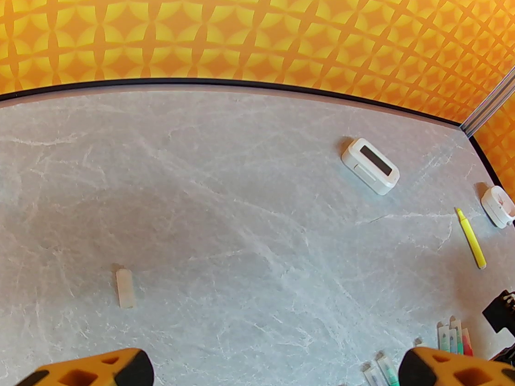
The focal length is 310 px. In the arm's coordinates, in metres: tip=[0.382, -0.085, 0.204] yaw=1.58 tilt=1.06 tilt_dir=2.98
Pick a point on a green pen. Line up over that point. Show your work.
Green pen: at (383, 361)
Going straight down, the gripper lands at: (193, 372)
Error right in the image ≈ 0.208 m
Error up in the image ≈ 0.005 m
Image right, in the arm's axes = (cos(yaw), sin(yaw)) = (cos(1.58), sin(1.58)) = (-0.009, 1.000)
Image up, in the arm's axes = (-sin(yaw), cos(yaw)) = (-1.000, -0.009)
Move = error right × image right + error up × image up = 0.208 × (-0.009, 1.000) + 0.005 × (-1.000, -0.009) = (-0.007, 0.208) m
Goal = tip + move = (0.382, -0.085) + (-0.007, 0.208) = (0.375, 0.123) m
Length of the move = √((-0.007)² + 0.208²) = 0.208 m
Lined up before moving (within 0.02 m)? 0.208 ≥ 0.02, so no
